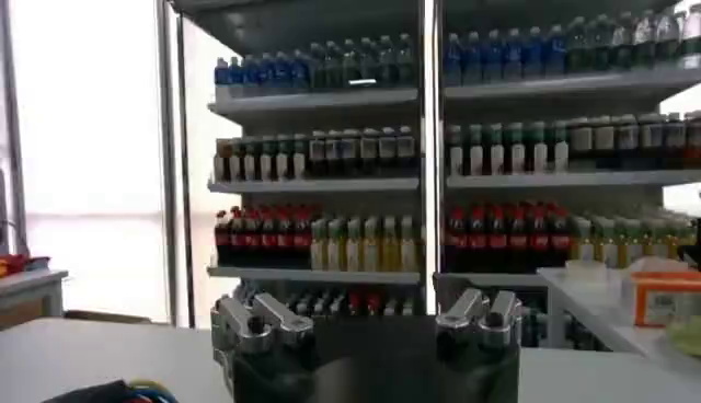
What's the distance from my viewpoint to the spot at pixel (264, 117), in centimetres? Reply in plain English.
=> The spot at pixel (264, 117) sits 167.2 centimetres from the camera.
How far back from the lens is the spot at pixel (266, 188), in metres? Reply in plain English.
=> The depth of the spot at pixel (266, 188) is 1.510 metres.
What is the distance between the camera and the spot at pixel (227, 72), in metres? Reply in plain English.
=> The camera sees the spot at pixel (227, 72) at a depth of 1.571 metres.
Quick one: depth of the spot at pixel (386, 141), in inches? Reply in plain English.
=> The z-distance from the camera to the spot at pixel (386, 141) is 56.4 inches.
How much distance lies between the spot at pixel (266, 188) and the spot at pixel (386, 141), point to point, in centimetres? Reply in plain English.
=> A string stretched from the spot at pixel (266, 188) to the spot at pixel (386, 141) would measure 52.8 centimetres.
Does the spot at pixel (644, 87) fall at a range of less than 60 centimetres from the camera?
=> No.
